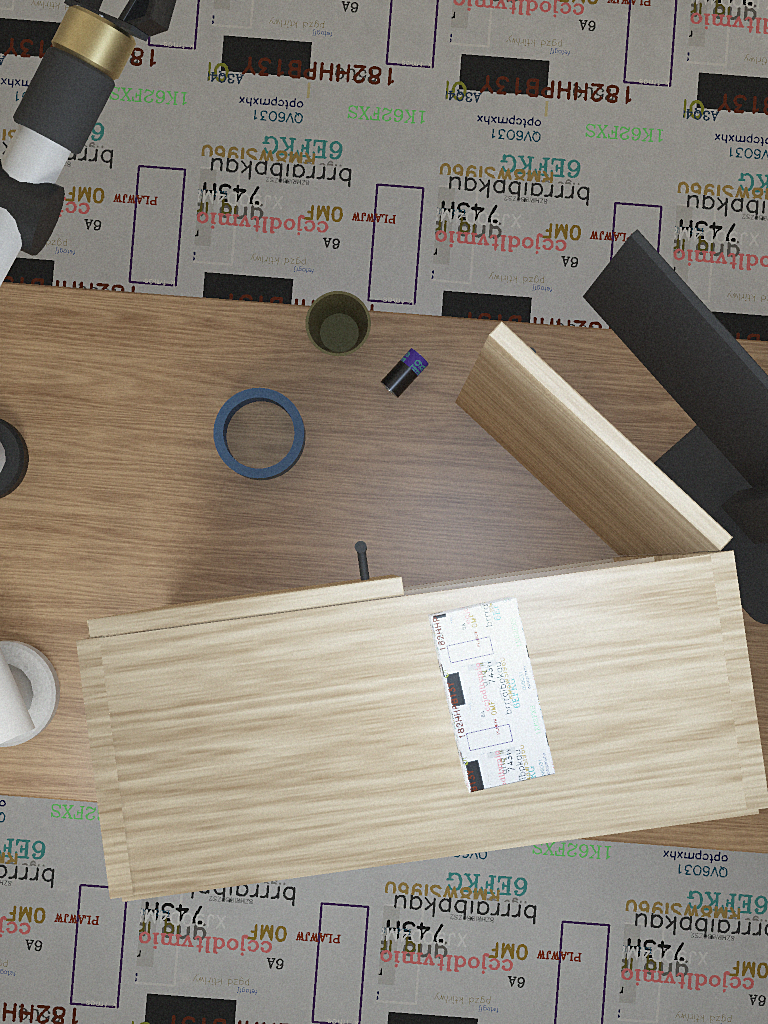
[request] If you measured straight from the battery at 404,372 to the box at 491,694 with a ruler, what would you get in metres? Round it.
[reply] 0.7
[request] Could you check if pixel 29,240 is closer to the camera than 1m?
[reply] no
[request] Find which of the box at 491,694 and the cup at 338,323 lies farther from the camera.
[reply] cup
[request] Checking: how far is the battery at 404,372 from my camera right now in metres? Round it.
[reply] 2.0
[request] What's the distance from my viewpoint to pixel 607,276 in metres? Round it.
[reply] 1.8
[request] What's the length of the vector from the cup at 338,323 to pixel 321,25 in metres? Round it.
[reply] 1.0
